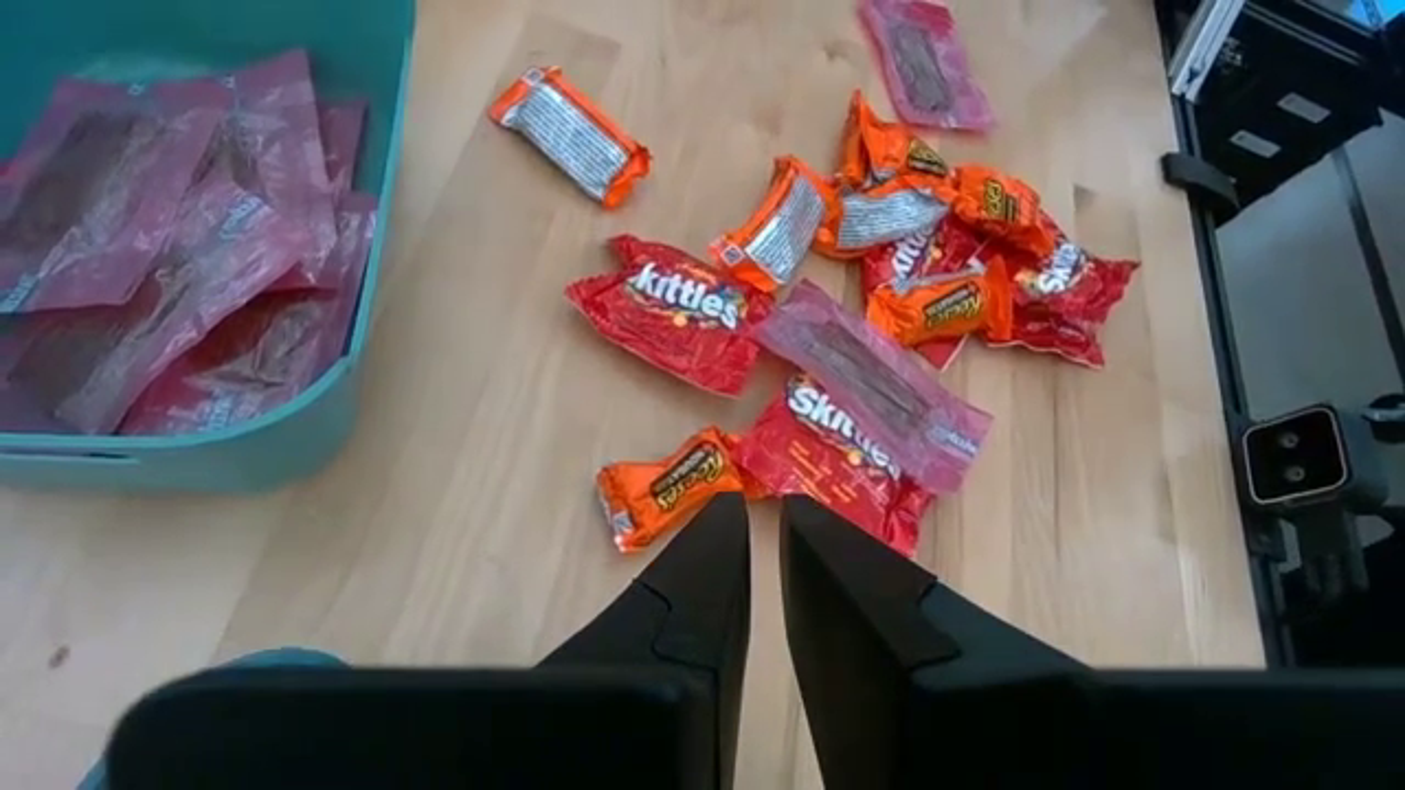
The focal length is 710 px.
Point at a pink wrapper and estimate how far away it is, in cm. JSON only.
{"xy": [914, 418], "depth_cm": 31.5}
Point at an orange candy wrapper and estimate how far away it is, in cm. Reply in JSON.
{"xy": [661, 492], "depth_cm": 25.8}
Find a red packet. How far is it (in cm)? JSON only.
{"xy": [806, 453], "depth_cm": 28.6}
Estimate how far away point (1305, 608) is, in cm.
33.6
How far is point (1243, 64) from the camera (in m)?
0.594
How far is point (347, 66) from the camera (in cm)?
29.0
